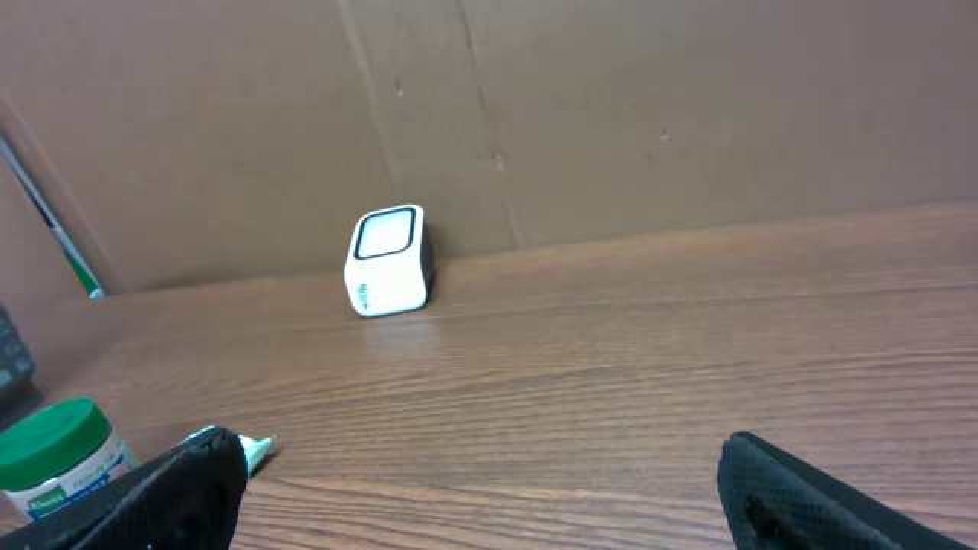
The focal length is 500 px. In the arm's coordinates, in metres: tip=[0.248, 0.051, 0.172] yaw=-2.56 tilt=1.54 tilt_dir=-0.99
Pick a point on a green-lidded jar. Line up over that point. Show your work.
Green-lidded jar: pixel (66, 452)
Spot straight below the gripper: below the picture
Error right in the picture ~ -0.314 m
Error up in the picture ~ 0.171 m
Picture right, in the arm's axes = (cos(yaw), sin(yaw)) = (cos(-2.56), sin(-2.56)) = (-0.836, -0.549)
Picture up, in the arm's axes = (-sin(yaw), cos(yaw)) = (0.549, -0.836)
Move = error right * picture right + error up * picture up = -0.314 * (-0.836, -0.549) + 0.171 * (0.549, -0.836) = (0.356, 0.029) m
Goal = tip + move = (0.248, 0.051) + (0.356, 0.029) = (0.604, 0.080) m
Length of the move = sqrt(0.356**2 + 0.029**2) = 0.357 m
Already lined up (within 0.02 m)? 0.357 >= 0.02, so no
